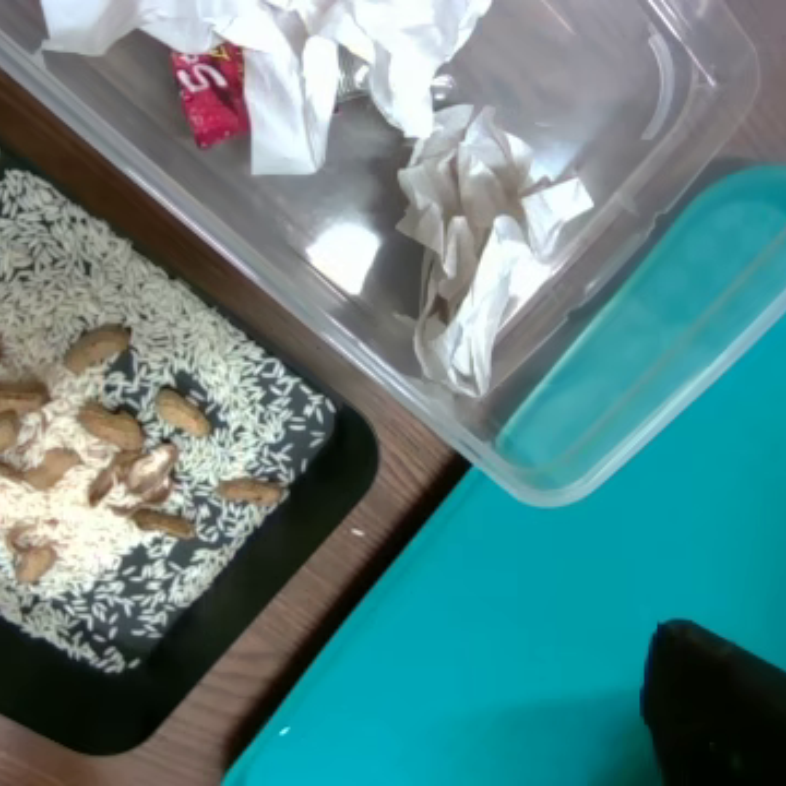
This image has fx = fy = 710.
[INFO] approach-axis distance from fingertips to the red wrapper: 17.6cm
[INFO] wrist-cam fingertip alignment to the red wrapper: left: 3.2cm, up: 6.5cm
